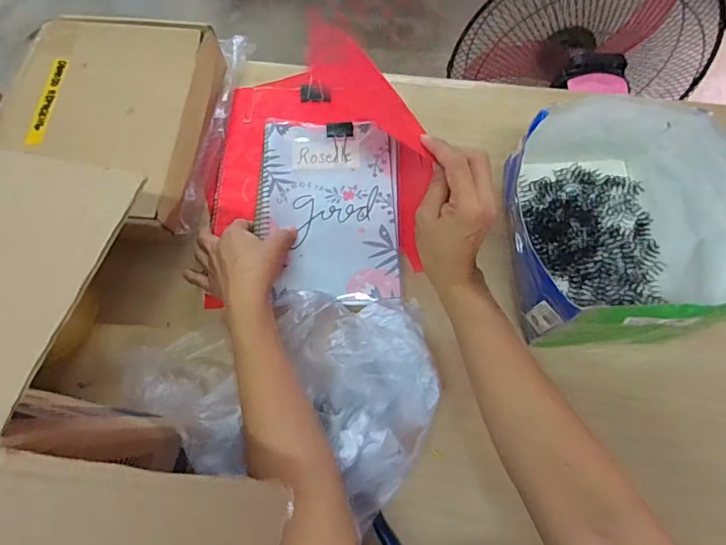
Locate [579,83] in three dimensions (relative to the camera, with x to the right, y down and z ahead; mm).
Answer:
(339, -300, 732)

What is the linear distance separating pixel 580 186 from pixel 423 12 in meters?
1.554

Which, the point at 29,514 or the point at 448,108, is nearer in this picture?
the point at 29,514

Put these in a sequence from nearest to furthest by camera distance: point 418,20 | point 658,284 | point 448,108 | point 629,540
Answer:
point 629,540
point 658,284
point 448,108
point 418,20

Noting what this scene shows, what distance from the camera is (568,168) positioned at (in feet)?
1.898

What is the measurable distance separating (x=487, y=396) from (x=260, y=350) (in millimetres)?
194

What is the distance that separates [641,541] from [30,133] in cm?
69.7

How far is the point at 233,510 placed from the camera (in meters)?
0.294

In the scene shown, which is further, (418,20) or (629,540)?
(418,20)

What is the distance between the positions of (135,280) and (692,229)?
2.098 feet

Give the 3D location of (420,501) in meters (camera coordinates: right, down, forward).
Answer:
(0.057, 0.228, 0.497)

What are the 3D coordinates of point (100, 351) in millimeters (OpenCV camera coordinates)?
(-296, 87, 534)

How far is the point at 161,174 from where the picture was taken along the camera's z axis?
524 mm

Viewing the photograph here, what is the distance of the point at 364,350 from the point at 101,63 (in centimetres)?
48.8

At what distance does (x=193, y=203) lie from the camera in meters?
0.564

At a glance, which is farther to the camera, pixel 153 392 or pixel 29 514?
pixel 153 392

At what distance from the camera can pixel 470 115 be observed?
0.619 metres

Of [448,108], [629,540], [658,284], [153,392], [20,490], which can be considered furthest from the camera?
[448,108]

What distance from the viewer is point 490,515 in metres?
0.492

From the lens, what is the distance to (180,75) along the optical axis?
22.24 inches

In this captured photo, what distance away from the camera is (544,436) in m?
0.376

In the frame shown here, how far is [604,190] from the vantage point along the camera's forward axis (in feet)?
1.889

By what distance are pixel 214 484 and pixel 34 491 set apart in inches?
3.64
